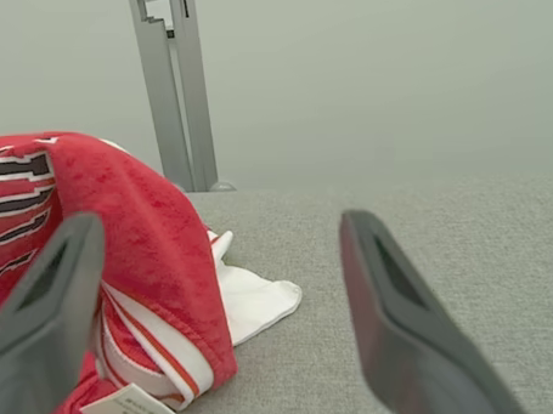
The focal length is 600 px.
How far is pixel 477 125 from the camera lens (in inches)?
29.98

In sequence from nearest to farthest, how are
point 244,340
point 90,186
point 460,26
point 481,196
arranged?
1. point 90,186
2. point 244,340
3. point 481,196
4. point 460,26

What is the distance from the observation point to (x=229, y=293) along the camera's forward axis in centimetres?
35.2

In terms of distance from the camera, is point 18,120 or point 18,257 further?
point 18,120

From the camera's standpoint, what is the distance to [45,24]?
0.726m

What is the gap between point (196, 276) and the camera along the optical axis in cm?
26.8

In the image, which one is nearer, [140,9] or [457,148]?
[140,9]

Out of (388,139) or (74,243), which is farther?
(388,139)

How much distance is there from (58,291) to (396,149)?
72.3 centimetres

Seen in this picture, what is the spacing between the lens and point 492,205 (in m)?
0.445

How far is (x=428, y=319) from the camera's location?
87 mm

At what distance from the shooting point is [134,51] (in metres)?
0.738

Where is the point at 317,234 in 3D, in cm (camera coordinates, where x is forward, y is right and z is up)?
(42.2, 2.8, -1.9)

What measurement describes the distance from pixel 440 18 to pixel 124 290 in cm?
56.8

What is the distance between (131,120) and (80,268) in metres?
0.716

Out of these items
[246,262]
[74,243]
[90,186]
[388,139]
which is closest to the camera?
[74,243]

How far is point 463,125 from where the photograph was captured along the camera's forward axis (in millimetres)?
762

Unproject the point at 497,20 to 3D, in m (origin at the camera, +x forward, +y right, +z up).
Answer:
(0.703, 0.248, 0.212)

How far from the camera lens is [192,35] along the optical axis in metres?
0.725

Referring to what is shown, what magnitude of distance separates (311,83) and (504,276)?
0.435 m

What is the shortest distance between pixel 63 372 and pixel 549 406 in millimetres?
254

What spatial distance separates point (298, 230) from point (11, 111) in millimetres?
537

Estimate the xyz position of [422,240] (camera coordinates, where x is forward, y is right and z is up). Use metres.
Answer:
(0.404, 0.093, -0.022)
